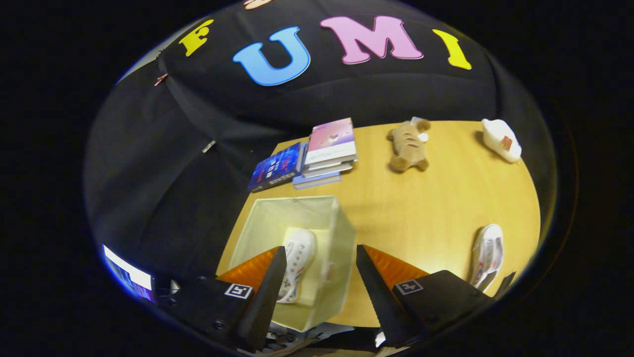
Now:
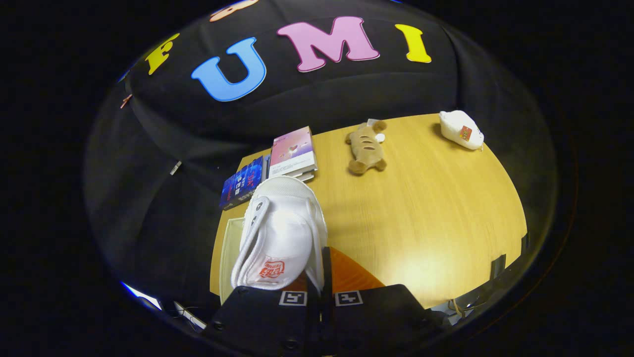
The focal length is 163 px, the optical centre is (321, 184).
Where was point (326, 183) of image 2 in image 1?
[363, 176]
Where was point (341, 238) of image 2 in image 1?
[372, 234]
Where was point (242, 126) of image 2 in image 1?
[282, 111]
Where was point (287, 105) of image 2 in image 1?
[331, 94]
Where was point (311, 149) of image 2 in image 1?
[352, 140]
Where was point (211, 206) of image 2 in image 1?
[239, 187]
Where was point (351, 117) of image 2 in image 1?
[392, 114]
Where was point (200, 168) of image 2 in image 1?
[233, 149]
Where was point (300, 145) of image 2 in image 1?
[341, 134]
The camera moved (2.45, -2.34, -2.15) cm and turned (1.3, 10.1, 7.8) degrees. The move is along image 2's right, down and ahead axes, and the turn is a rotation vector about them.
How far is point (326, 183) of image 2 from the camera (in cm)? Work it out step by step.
Same point in image 1: (363, 176)
Lens distortion: small
Without the rotation = (363, 176) rotated by (-1.3, -10.1, -7.8) degrees = (332, 176)
Parallax in y = 176 - 183 = -7 px, too small to triangulate
Depth ≈ 53.8 cm
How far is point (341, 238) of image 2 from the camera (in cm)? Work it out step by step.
Same point in image 1: (372, 234)
Lens distortion: too large to triangulate
Depth ≈ 40.4 cm
